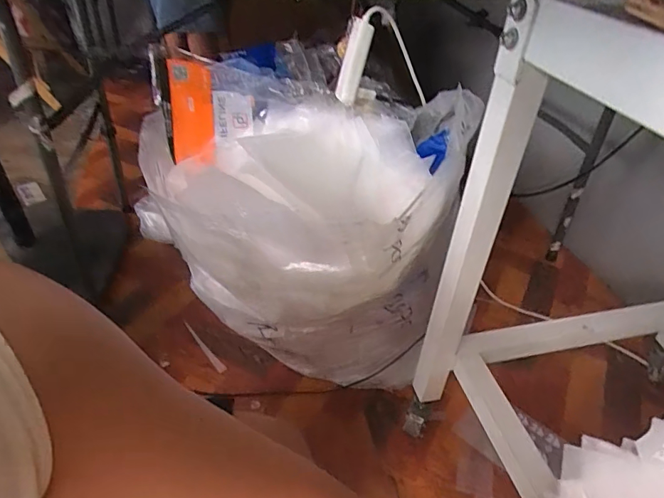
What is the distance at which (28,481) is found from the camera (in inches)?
7.68

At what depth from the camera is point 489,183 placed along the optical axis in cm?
58.8

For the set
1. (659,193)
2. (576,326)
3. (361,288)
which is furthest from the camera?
(659,193)

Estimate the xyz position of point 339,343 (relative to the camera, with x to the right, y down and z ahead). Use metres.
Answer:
(0.013, 0.180, 0.878)

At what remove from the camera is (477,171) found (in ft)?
1.931

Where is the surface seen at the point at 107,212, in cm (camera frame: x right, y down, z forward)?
(-71.1, -11.6, 147.1)

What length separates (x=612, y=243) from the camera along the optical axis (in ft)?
4.030

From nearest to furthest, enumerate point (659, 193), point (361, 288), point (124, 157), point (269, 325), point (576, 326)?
point (361, 288)
point (269, 325)
point (576, 326)
point (659, 193)
point (124, 157)

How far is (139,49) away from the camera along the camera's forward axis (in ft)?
6.517

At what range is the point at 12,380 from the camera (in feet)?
0.608

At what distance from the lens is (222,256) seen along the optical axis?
692 mm

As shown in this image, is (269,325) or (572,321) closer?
(269,325)

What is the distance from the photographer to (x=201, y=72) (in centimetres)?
79.5

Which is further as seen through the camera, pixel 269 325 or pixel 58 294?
pixel 269 325

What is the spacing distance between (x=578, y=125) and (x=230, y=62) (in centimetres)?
80.0

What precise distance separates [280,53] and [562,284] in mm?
999

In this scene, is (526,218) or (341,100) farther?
(526,218)

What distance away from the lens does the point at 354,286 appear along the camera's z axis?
0.659m

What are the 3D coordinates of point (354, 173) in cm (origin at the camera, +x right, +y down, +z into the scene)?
(4.1, -13.5, 83.8)

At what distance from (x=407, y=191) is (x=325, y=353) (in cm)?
35.6

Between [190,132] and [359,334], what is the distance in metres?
0.473

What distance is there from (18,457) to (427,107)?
29.83 inches

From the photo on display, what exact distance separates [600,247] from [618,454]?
34.38 inches
